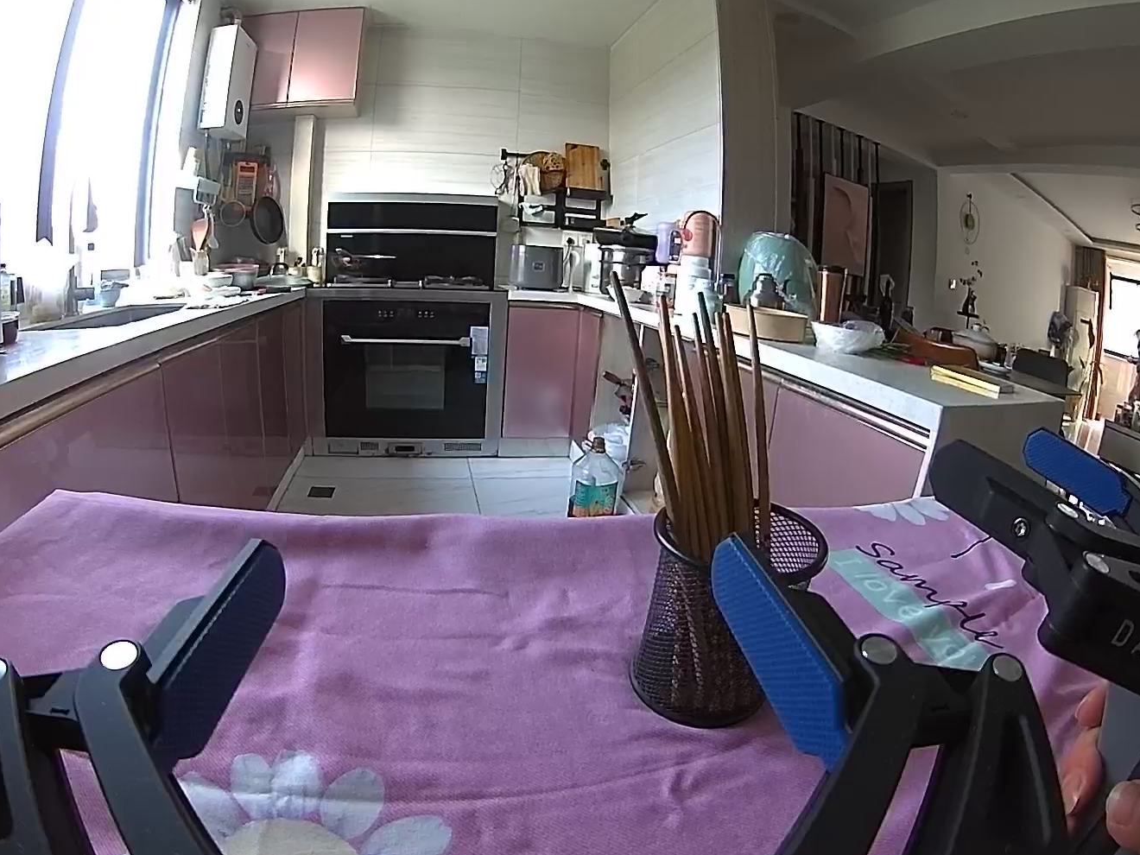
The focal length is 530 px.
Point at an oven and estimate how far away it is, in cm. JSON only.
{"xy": [409, 359], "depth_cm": 234.3}
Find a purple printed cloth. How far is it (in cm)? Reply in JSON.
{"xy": [433, 765], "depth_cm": 19.1}
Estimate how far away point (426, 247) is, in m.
2.619
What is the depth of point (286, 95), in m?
2.204
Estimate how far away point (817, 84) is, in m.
2.390
